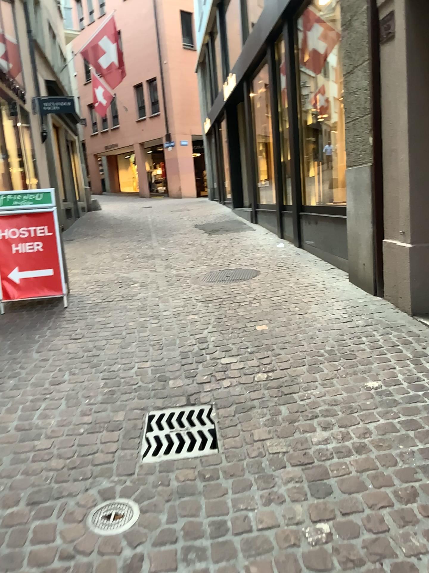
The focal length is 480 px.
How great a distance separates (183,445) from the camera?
2311 millimetres

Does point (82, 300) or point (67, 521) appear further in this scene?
point (82, 300)

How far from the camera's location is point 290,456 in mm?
2102

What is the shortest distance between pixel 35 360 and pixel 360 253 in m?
2.93

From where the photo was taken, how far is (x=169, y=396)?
2834 millimetres

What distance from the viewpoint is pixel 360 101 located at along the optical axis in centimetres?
416

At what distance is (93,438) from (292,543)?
1182mm

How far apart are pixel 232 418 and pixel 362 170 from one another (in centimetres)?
279

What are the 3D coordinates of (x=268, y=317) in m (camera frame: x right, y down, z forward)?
(0.45, 0.31, 3.94)

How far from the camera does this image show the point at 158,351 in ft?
11.5

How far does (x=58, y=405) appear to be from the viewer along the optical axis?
279 cm

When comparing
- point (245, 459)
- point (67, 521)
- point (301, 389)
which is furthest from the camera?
point (301, 389)

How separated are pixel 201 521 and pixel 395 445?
912mm

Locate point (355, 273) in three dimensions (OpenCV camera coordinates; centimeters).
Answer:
(137, -7, 460)

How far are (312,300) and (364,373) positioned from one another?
60.1 inches

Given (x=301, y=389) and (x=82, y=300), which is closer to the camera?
(x=301, y=389)

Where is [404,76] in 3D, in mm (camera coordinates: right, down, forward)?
(1339, -1429, 3344)

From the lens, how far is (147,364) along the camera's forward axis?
327 cm

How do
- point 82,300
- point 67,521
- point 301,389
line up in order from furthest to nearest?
point 82,300 → point 301,389 → point 67,521

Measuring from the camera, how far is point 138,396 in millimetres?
2848

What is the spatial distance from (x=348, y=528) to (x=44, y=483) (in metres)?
1.27

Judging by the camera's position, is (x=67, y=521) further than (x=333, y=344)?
No

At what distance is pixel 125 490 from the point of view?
1.99m
